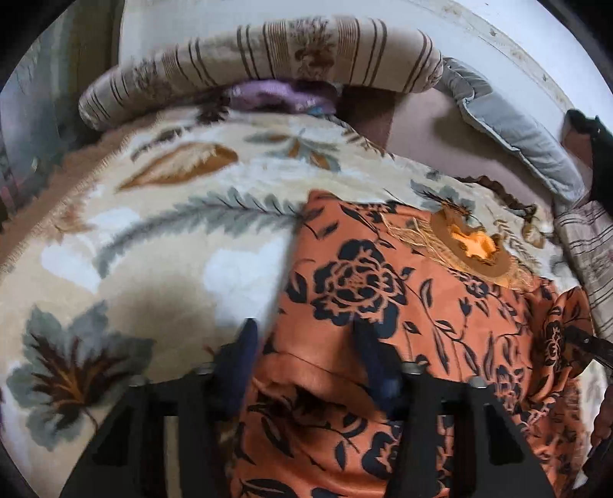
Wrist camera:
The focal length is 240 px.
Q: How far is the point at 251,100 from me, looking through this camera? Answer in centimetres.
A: The camera is 33.4 centimetres from the point at 251,100.
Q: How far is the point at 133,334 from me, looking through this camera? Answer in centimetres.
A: The camera is 12.0 centimetres from the point at 133,334.
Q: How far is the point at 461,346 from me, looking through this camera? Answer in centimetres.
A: The camera is 15.1 centimetres from the point at 461,346.
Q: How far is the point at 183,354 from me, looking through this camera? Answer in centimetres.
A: The camera is 12.5 centimetres from the point at 183,354.
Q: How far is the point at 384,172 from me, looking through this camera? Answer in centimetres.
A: The camera is 35.4 centimetres from the point at 384,172.
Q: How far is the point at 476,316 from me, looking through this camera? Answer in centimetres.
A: The camera is 17.2 centimetres from the point at 476,316.
